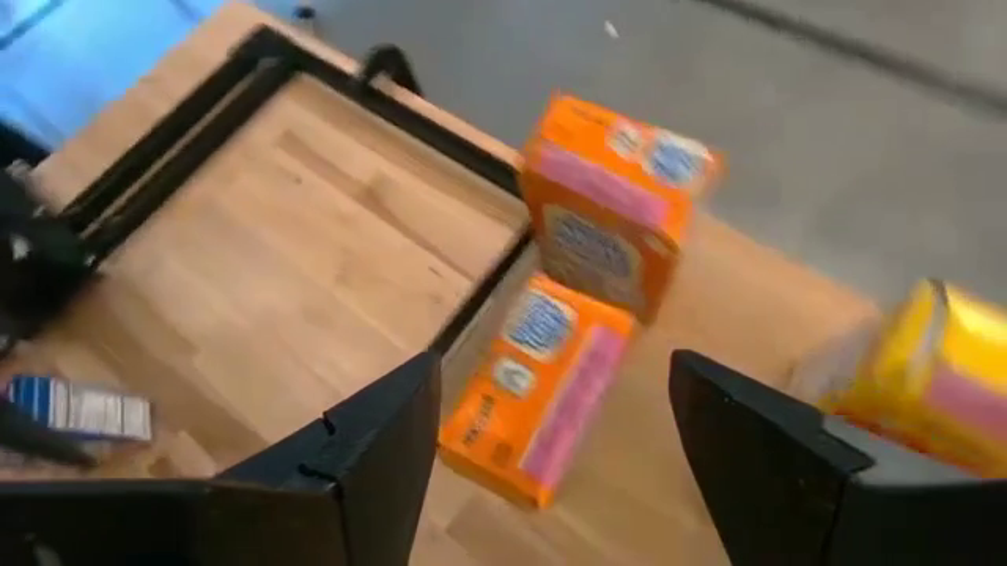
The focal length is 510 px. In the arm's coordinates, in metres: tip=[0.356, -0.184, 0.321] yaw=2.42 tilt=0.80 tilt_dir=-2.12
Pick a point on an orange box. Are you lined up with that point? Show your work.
Orange box: pixel (540, 382)
Going straight down, the gripper lands at: (579, 417)
Offset right in the picture: about -0.011 m
Offset up in the picture: about 0.010 m
Picture right, in the arm's axes = (cos(yaw), sin(yaw)) = (cos(2.42), sin(2.42)) = (-0.751, 0.661)
Picture up, in the arm's axes = (-sin(yaw), cos(yaw)) = (-0.661, -0.751)
Move = offset right * picture right + offset up * picture up = -0.011 * (-0.751, 0.661) + 0.010 * (-0.661, -0.751) = (0.002, -0.015) m
New position = tip + move = (0.356, -0.184) + (0.002, -0.015) = (0.358, -0.199) m
Length of the move = sqrt(0.002^2 + (-0.015)^2) = 0.015 m
Lined up (within 0.02 m)? 0.015 < 0.02, so yes
